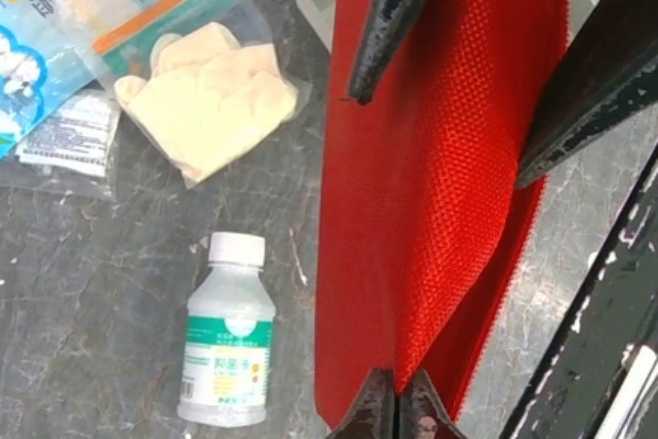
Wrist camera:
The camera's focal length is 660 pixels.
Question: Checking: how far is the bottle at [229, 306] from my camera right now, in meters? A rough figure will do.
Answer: 0.33 m

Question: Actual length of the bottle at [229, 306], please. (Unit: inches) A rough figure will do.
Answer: 4 in

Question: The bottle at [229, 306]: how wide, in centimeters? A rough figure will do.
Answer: 4 cm

